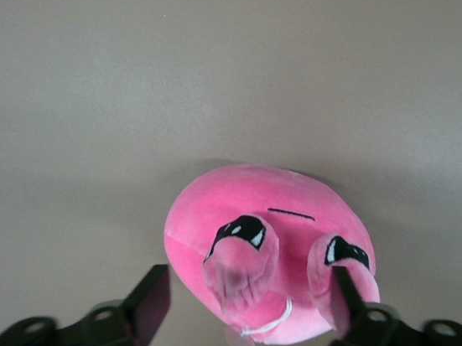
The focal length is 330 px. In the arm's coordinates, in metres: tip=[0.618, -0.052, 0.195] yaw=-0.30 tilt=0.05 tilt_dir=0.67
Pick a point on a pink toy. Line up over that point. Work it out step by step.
Pink toy: pixel (256, 234)
Where the gripper would land: (250, 278)
Offset right in the image: about 0.004 m
Offset up in the image: about 0.022 m
Image right, in the arm's axes = (cos(yaw), sin(yaw)) = (cos(-0.30), sin(-0.30)) = (0.955, -0.296)
Image up, in the arm's axes = (-sin(yaw), cos(yaw)) = (0.296, 0.955)
Move = offset right * image right + offset up * image up = 0.004 * (0.955, -0.296) + 0.022 * (0.296, 0.955) = (0.010, 0.020) m
Goal = tip + move = (0.618, -0.052) + (0.010, 0.020) = (0.628, -0.032) m
Distance to move = sqrt(0.010^2 + 0.020^2) = 0.022 m
Lined up before the move (within 0.02 m)? 0.022 >= 0.02, so no
